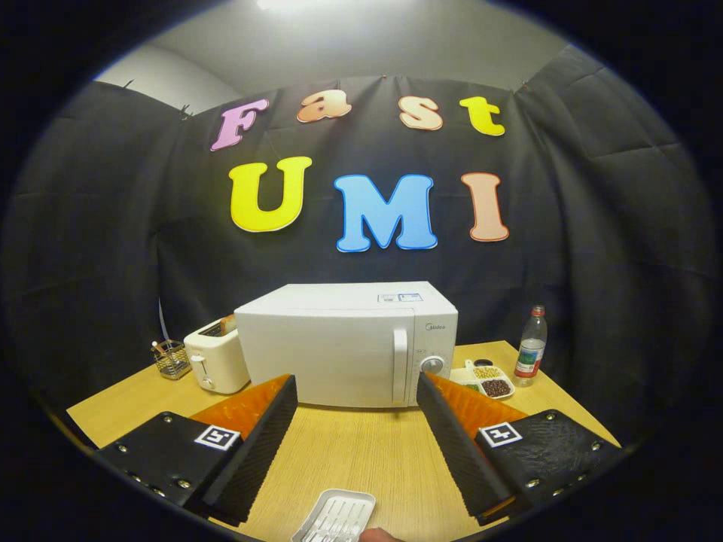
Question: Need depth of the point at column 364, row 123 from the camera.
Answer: 784 millimetres.

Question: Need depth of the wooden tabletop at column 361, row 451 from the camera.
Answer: 297 millimetres.

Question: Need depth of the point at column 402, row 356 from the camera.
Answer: 363 millimetres.

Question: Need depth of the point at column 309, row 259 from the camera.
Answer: 812 millimetres.

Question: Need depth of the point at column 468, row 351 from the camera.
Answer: 628 millimetres.

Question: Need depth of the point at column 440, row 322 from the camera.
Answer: 361 millimetres.

